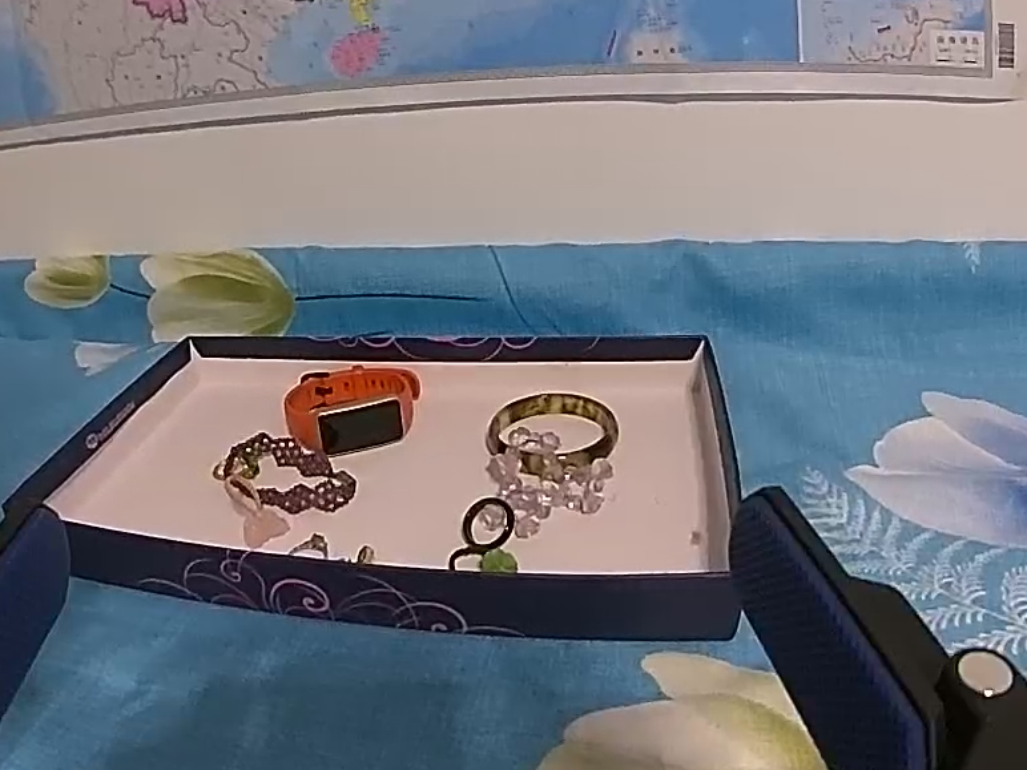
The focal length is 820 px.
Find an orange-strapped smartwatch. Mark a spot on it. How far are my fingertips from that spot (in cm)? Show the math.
Where the fingertips would meet: pixel (401, 502), depth: about 12.9 cm
Orange-strapped smartwatch: pixel (349, 411), depth: about 38.5 cm
Ahead = object depth - fingertip depth = 38.5 - 12.9 = 25.6 cm
Right of the fingertips: about -2.3 cm
Down from the fingertips: about 2.7 cm
Distance = sqrt(ahead^2 + right^2 + down^2) = sqrt(25.6^2 + (-2.3)^2 + 2.7^2) = 25.8 cm
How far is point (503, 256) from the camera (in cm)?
51.7
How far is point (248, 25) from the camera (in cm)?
52.5
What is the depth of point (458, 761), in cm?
21.7
